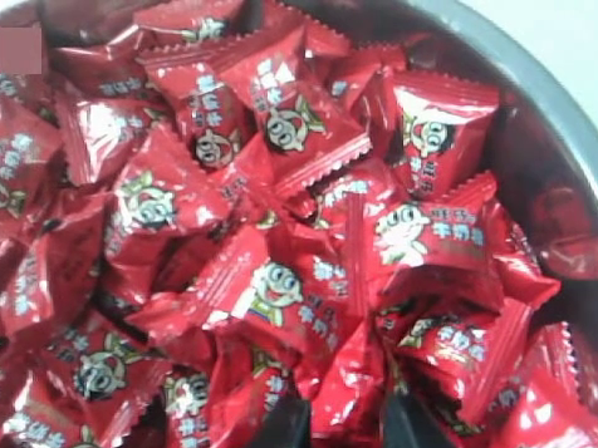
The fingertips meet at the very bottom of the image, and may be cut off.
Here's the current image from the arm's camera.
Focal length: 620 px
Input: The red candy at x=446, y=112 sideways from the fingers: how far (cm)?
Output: right 2.6 cm
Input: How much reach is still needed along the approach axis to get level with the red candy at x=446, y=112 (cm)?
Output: about 6.3 cm
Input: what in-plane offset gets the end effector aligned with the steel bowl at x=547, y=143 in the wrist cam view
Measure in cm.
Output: right 4.8 cm; up 4.9 cm
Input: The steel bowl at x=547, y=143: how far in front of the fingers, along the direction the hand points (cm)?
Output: about 4.7 cm
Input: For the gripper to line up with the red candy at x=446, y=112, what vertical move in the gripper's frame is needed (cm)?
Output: up 5.5 cm
